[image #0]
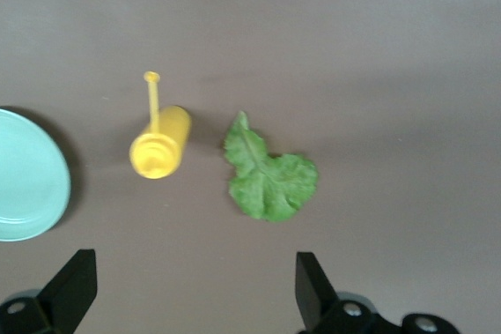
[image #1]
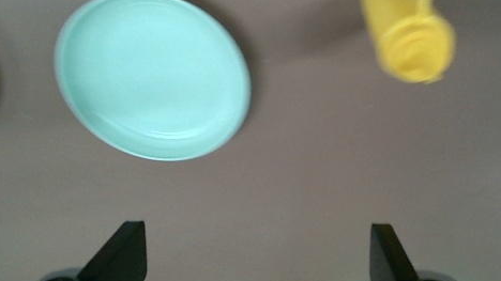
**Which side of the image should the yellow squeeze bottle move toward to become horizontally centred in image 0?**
Right

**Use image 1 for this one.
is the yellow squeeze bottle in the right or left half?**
Right

